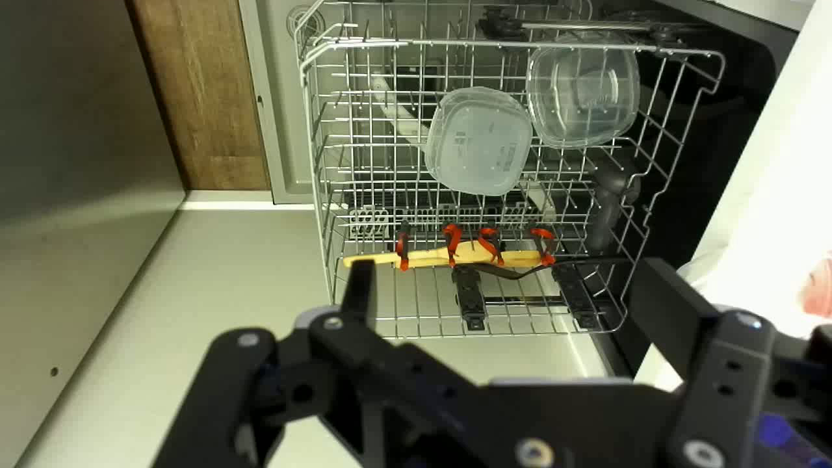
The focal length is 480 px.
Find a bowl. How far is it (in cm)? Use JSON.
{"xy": [481, 143], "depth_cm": 72.0}
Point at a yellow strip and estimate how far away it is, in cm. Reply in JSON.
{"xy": [471, 251], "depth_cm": 92.2}
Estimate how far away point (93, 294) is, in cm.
95.4
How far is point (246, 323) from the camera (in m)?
1.036
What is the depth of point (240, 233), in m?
1.295
